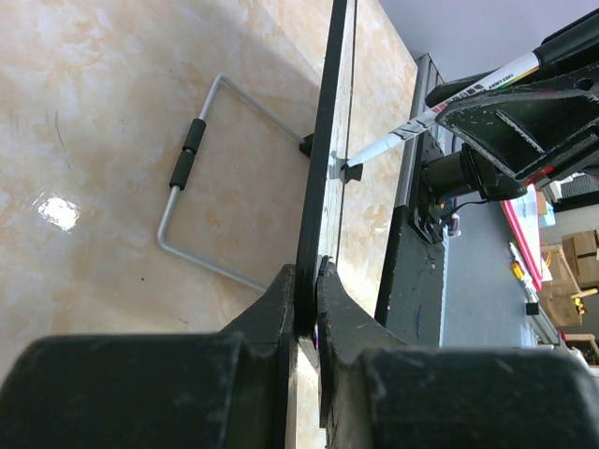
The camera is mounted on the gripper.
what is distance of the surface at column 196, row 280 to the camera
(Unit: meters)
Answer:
0.238
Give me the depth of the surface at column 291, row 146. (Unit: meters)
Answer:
0.341
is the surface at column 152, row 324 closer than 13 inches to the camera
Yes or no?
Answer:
yes
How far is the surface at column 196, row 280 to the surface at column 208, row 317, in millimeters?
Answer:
26
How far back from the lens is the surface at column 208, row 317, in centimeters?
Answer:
23.9
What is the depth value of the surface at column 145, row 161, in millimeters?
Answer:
230
